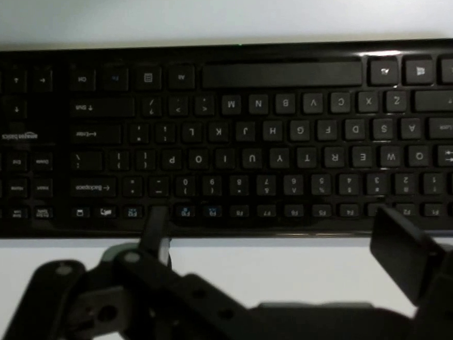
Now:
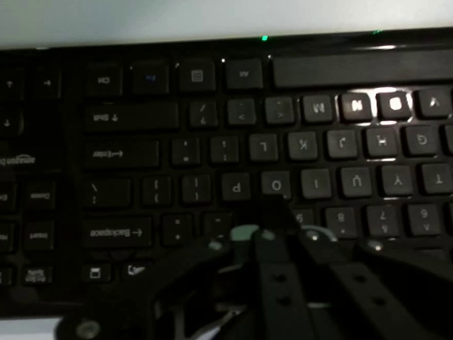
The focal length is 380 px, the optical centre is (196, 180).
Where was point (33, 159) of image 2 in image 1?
[36, 135]
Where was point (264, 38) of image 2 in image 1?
[197, 48]
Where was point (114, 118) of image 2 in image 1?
[90, 108]
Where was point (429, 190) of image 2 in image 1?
[299, 166]
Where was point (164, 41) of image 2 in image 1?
[127, 44]
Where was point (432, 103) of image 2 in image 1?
[311, 103]
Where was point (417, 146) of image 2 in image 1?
[296, 135]
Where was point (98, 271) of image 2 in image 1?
[82, 211]
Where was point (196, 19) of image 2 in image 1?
[152, 26]
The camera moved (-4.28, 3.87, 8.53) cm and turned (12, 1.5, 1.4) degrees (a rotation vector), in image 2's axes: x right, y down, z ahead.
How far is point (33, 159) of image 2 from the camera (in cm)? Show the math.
Same point in image 1: (36, 135)
Lens distortion: small
Without the rotation = (36, 135) rotated by (-12, -1.5, -1.4) degrees = (24, 219)
Shift in y = 219 − 159 = 60 px
Pixels from centre = 219 − 180 = 39 px
Depth = (focal length × move down − pixels from centre × move ahead) / shift = (380 × 3.87 − 39 × 8.53) / 60 = (1470.6 − 332.67) / 60 = 1137.93 / 60 = 19.0 cm
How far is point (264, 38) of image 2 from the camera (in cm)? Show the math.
Same point in image 1: (197, 48)
Lens distortion: small
Without the rotation = (197, 48) rotated by (-12, -1.5, -1.4) degrees = (185, 132)
Shift in y = 132 − 38 = 94 px
Pixels from centre = 132 − 180 = -48 px
Depth = (focal length × move down − pixels from centre × move ahead) / shift = (380 × 3.87 − (-48) × 8.53) / 94 = (1470.6 − (-409.44)) / 94 = 1880.04 / 94 = 20.0 cm
